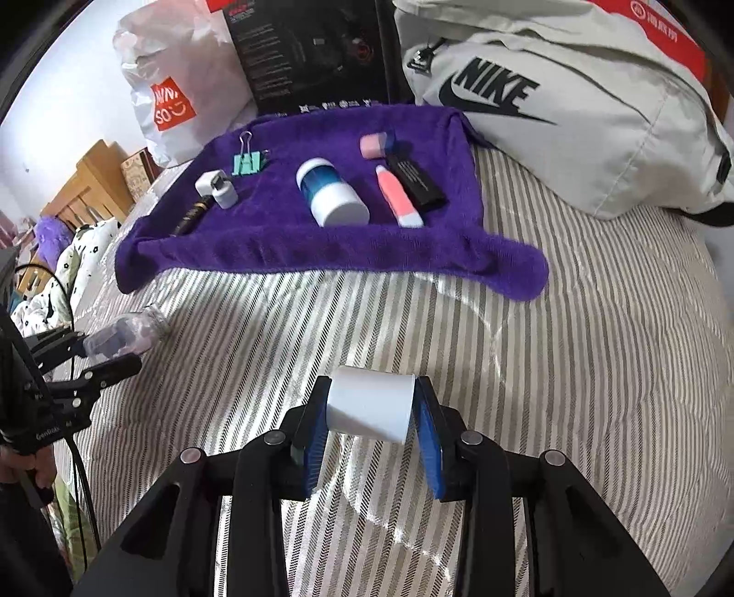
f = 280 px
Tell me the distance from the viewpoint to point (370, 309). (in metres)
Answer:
0.181
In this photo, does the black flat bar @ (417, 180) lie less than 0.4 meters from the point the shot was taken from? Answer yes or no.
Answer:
Yes.
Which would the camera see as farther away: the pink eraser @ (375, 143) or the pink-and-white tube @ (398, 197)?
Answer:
pink eraser
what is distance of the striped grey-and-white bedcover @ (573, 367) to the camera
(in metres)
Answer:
0.142
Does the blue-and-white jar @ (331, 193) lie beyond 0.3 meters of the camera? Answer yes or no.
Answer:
No.
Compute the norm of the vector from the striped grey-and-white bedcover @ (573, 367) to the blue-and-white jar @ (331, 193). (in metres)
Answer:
0.198
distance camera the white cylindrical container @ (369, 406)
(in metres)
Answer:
0.098
